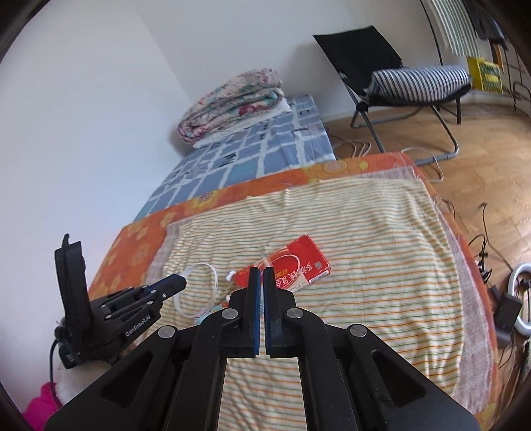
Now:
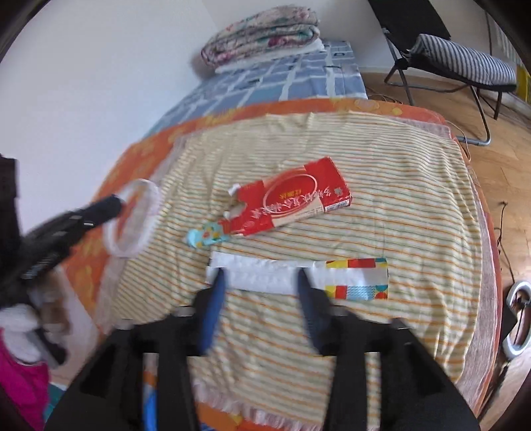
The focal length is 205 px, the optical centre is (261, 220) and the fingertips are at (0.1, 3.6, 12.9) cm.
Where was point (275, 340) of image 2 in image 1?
[286, 391]
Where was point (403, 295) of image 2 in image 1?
[387, 334]
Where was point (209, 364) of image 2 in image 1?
[235, 419]
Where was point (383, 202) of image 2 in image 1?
[359, 263]
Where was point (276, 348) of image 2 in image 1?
[289, 397]
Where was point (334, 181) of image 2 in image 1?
[314, 256]
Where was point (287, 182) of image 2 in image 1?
[274, 264]
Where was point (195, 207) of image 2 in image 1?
[199, 292]
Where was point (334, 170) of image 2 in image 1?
[312, 246]
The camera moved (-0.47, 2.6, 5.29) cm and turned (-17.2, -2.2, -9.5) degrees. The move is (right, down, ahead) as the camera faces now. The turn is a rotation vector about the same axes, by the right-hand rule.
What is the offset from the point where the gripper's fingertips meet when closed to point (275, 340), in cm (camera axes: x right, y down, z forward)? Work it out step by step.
Same point in image 1: (286, 391)
Lens distortion: too large to triangulate
Depth by eye: about 18.0 cm
Right of the camera: about 1.4 cm
Down from the camera: about 12.0 cm
From the fingertips = (right, down, depth) - fingertips = (1.4, 12.0, 18.0) - (0.1, 3.6, 12.9) = (1.3, 8.4, 5.1) cm
If I closed now, would that point be between the fingertips? no
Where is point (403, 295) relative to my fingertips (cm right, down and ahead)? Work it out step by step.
Same point in image 1: (387, 334)
Lens distortion: too large to triangulate
Depth by eye: about 16.1 cm
Right of the camera: about 14.5 cm
Down from the camera: about 7.6 cm
From the fingertips = (right, down, depth) - fingertips = (14.5, 7.6, 16.1) - (0.1, 3.6, 12.9) = (14.4, 4.0, 3.2) cm
If I closed now, would that point be between the fingertips? no
